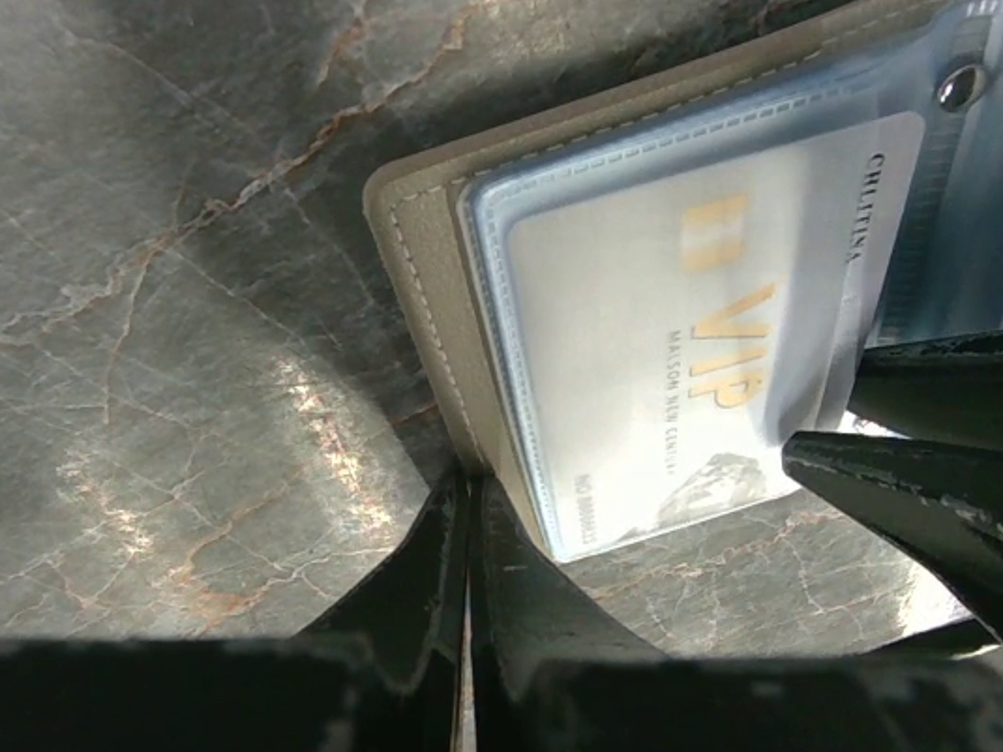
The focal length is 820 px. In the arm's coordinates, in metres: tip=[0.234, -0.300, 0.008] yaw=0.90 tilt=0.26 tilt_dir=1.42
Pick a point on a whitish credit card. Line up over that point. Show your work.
Whitish credit card: pixel (690, 285)
Where the gripper would land: (466, 483)
Offset right in the image ≈ 0.029 m
Offset up in the image ≈ 0.049 m
Image right, in the arm's axes = (cos(yaw), sin(yaw)) = (cos(0.90), sin(0.90)) = (0.622, 0.783)
Image up, in the arm's axes = (-sin(yaw), cos(yaw)) = (-0.783, 0.622)
Move = offset right × image right + offset up × image up = 0.029 × (0.622, 0.783) + 0.049 × (-0.783, 0.622) = (-0.020, 0.053) m
Goal = tip + move = (0.234, -0.300) + (-0.020, 0.053) = (0.214, -0.247) m
Distance to move = √((-0.020)² + 0.053²) = 0.057 m
Lined up already (within 0.02 m)? 0.057 ≥ 0.02, so no
